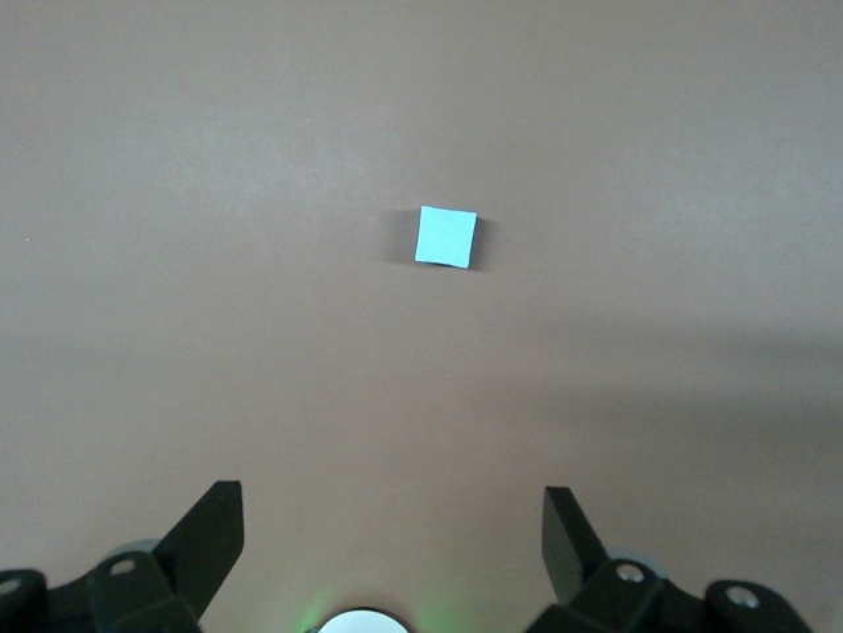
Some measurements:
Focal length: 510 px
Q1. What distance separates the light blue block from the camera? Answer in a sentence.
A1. It's 56.0cm away.

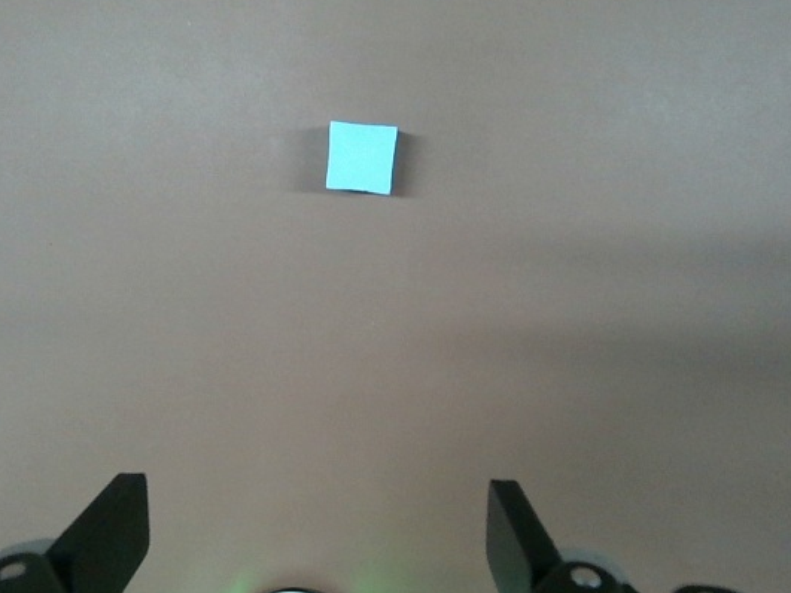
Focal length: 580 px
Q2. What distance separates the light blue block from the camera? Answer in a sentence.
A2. It's 51.9cm away.

